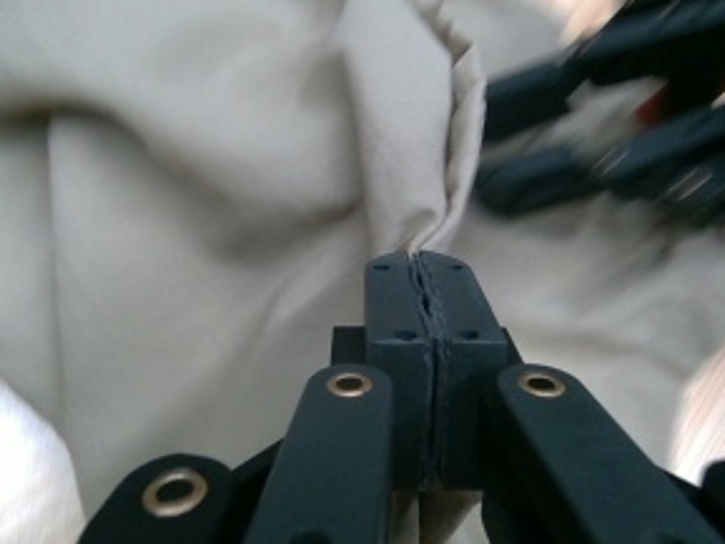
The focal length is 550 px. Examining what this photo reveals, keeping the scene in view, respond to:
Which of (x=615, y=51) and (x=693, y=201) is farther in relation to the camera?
(x=615, y=51)

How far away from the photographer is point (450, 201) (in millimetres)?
173

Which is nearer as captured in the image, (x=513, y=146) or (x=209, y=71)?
(x=209, y=71)

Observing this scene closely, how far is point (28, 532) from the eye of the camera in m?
0.13

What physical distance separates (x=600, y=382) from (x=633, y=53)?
0.11m

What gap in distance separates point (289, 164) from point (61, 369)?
0.09 meters

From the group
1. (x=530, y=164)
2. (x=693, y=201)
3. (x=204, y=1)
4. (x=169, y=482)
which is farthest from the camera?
(x=204, y=1)

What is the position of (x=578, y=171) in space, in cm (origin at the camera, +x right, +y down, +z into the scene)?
(6.6, -3.1, 16.6)

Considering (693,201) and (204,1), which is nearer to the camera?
(693,201)

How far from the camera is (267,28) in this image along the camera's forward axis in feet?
0.66

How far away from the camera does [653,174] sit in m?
0.15

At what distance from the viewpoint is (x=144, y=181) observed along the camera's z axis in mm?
171

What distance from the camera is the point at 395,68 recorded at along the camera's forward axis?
188mm

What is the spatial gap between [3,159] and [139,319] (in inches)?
2.91

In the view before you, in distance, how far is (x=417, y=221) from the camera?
0.17 m

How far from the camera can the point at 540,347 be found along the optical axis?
0.578ft

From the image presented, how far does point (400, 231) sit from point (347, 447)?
11.1 cm

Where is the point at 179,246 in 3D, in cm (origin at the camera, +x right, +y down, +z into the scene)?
(-5.6, -0.8, 16.7)

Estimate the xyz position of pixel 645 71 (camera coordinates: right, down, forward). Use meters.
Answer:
(0.095, -0.068, 0.182)

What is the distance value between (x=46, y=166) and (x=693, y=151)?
0.19 metres

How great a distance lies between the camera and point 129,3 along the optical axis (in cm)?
18.4

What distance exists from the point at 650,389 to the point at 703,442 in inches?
0.85

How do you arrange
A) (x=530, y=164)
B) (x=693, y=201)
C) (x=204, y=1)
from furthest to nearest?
1. (x=204, y=1)
2. (x=530, y=164)
3. (x=693, y=201)
